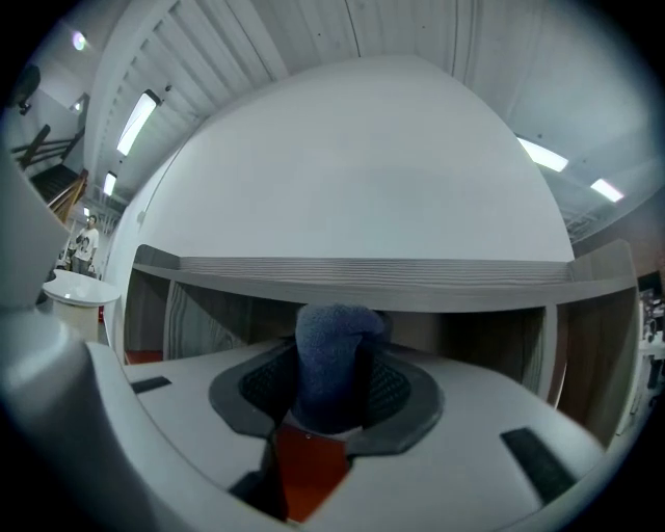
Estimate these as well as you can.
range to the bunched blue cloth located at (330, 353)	0.073 m
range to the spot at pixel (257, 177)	0.356 m
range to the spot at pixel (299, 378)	0.079 m
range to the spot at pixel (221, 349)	0.179 m
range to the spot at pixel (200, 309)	0.155 m
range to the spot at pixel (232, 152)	0.463 m
